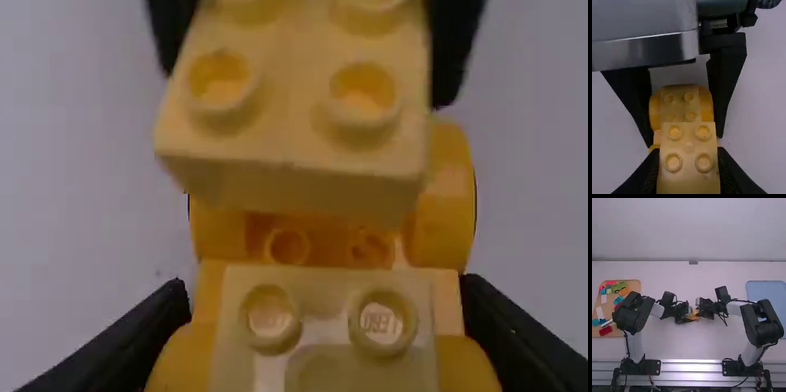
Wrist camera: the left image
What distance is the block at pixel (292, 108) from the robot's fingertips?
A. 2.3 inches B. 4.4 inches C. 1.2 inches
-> A.
